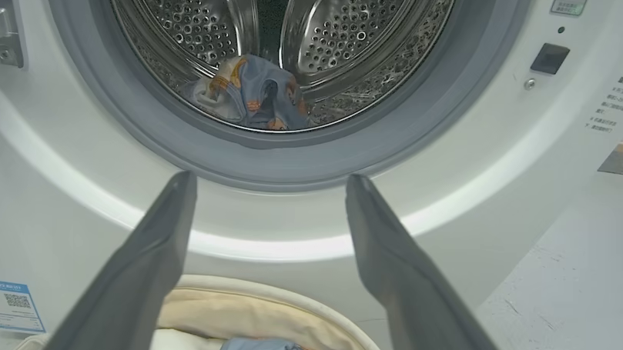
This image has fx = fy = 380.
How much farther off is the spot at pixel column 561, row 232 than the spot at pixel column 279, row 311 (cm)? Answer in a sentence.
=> The gap is 53.2 cm.
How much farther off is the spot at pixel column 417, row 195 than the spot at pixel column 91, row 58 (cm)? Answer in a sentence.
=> The gap is 12.3 cm.
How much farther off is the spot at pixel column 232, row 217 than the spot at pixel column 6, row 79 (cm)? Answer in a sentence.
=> The gap is 12.2 cm.
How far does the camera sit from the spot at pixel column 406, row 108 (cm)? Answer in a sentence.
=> The camera is 34.2 cm from the spot at pixel column 406, row 108.
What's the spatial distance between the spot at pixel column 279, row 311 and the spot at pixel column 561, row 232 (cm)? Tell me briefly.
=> About 81.8 cm.
